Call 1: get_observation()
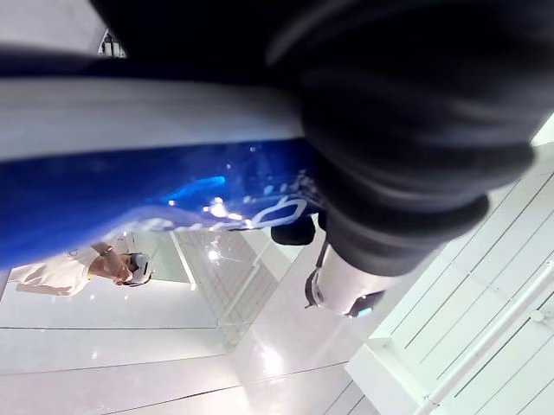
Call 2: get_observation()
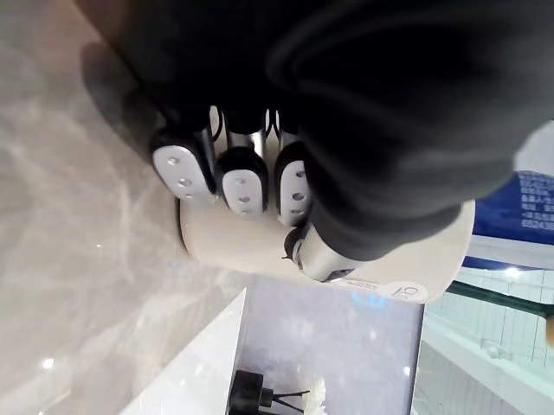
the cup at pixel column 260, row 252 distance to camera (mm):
152
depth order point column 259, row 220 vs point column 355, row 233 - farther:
point column 259, row 220
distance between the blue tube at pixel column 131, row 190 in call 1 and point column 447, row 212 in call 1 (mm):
73
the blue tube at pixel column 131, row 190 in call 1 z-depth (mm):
53
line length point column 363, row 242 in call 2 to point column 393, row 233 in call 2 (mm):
10
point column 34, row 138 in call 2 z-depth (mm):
64
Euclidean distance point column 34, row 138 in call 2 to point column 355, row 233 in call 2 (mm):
87
